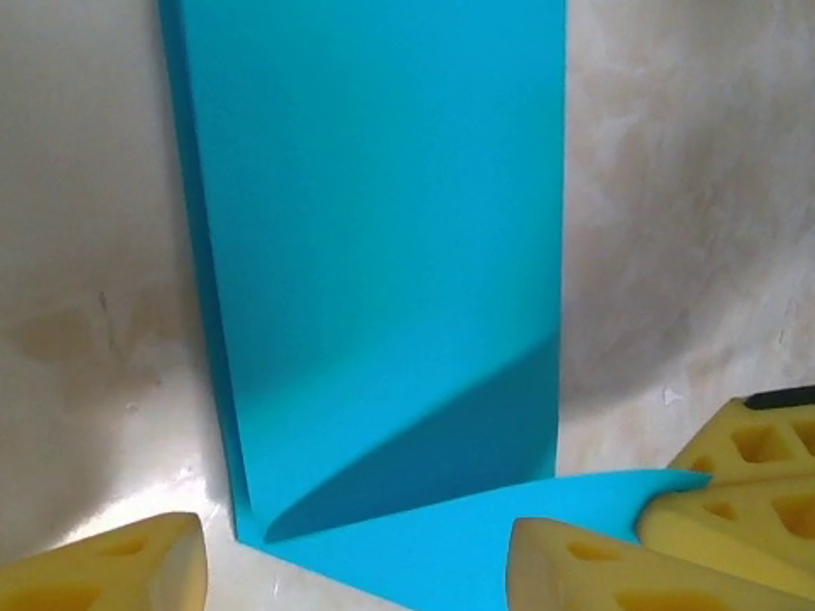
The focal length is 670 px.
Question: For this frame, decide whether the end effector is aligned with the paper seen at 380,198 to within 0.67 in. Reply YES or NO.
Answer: NO.

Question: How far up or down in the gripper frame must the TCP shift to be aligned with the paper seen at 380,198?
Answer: It's 3.5 cm up in the gripper's frame.

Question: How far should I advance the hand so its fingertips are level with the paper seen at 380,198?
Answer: Around 5.0 cm to go.

